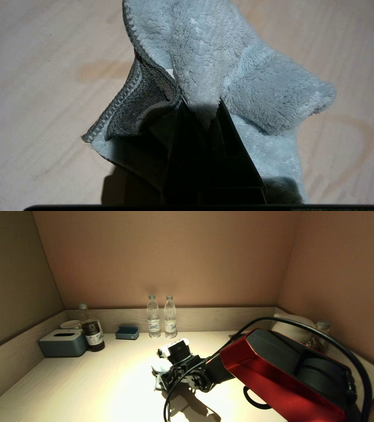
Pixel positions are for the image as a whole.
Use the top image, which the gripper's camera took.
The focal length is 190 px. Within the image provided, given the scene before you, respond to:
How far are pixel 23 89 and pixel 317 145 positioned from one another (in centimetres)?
20.7

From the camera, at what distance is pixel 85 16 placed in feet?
0.448

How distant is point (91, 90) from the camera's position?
12.9 cm

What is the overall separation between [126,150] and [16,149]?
7.1 centimetres

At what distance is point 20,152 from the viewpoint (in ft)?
0.394

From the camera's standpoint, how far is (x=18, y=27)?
13.3cm

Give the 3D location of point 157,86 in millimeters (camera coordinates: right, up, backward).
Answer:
(-21, 13, -128)

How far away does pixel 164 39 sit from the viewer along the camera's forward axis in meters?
0.114

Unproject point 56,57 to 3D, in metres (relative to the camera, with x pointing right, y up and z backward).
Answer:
(-0.092, 0.034, -0.131)

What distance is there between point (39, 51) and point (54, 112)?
1.80 inches

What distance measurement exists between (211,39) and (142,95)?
0.188 ft

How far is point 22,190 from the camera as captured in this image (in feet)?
0.384

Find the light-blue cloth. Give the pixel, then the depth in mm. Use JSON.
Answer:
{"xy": [210, 55], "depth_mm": 106}

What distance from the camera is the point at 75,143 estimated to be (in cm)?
12.3

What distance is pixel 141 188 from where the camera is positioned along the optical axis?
123 millimetres
